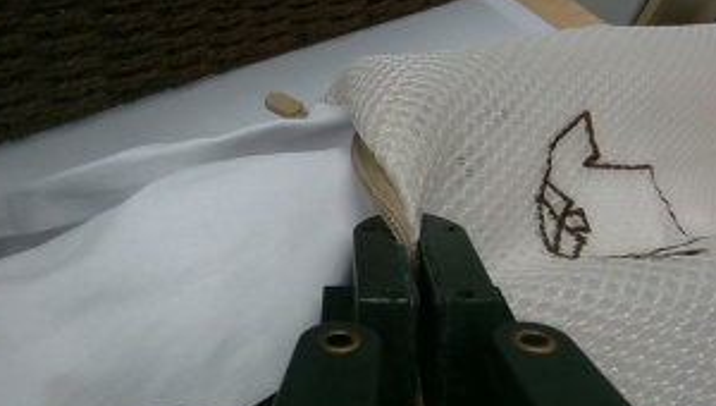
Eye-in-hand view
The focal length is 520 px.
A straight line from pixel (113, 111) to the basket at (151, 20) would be 0.051 metres long.
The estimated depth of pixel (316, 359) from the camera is 0.066 metres.
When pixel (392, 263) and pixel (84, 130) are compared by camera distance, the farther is pixel (84, 130).
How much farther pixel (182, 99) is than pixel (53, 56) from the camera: 0.049 metres.
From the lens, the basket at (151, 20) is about 0.244 metres away.
